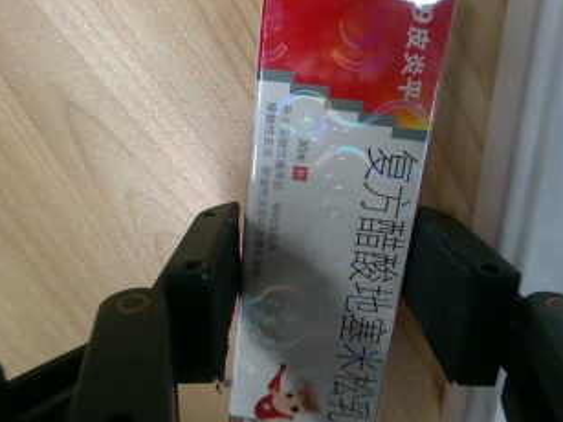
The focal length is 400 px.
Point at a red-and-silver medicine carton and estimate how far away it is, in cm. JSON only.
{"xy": [351, 57], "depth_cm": 7.5}
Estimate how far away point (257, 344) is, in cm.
9.3
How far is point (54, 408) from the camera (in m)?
0.061
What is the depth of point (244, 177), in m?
0.116
